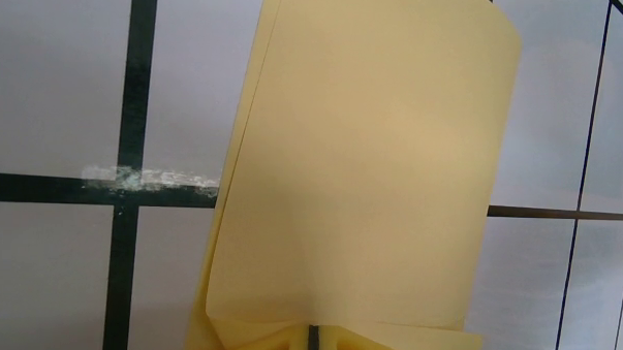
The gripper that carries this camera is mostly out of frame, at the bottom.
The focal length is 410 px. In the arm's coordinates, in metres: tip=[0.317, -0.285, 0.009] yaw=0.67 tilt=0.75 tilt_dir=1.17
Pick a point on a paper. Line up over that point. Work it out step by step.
Paper: at (357, 179)
Going straight down, the gripper lands at: (306, 341)
Offset right in the image ~ 0.015 m
Offset up in the image ~ 0.037 m
Image right, in the arm's axes = (cos(yaw), sin(yaw)) = (cos(0.67), sin(0.67)) = (0.784, 0.621)
Image up, in the arm's axes = (-sin(yaw), cos(yaw)) = (-0.621, 0.784)
Move = offset right * image right + offset up * image up = 0.015 * (0.784, 0.621) + 0.037 * (-0.621, 0.784) = (-0.011, 0.038) m
Goal = tip + move = (0.317, -0.285) + (-0.011, 0.038) = (0.306, -0.247) m
Distance to move = sqrt((-0.011)**2 + 0.038**2) = 0.040 m
Lined up already (within 0.02 m)? 0.040 >= 0.02, so no
